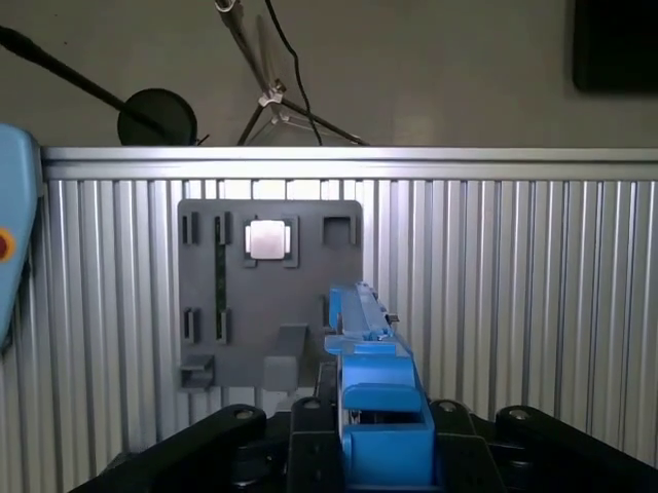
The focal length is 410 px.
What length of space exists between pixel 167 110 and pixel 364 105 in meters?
0.589

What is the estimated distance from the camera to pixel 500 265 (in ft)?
1.540

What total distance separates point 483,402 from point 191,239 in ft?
1.246

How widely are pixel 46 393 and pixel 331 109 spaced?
1.035 meters

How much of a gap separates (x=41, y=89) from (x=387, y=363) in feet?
5.067

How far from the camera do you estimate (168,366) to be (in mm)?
466

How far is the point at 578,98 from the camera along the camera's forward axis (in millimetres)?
1254

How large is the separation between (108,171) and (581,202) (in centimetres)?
54.5

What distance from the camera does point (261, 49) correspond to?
4.042 ft

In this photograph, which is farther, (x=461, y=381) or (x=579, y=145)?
(x=579, y=145)

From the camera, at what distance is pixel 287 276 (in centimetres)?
45.6

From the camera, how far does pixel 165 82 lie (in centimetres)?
123.5

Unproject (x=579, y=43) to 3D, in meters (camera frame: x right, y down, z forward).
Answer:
(0.771, -0.643, 1.238)

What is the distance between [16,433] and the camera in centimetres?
46.7

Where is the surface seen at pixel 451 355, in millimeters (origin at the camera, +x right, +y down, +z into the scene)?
(142, 120, 470)

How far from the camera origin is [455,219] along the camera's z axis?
0.467 m

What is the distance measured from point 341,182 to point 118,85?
1.102 metres

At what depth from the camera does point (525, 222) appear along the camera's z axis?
0.468 metres

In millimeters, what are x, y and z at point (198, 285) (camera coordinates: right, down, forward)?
(-144, 36, 452)

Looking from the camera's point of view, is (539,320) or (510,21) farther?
(510,21)

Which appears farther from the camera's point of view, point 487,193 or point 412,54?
point 412,54
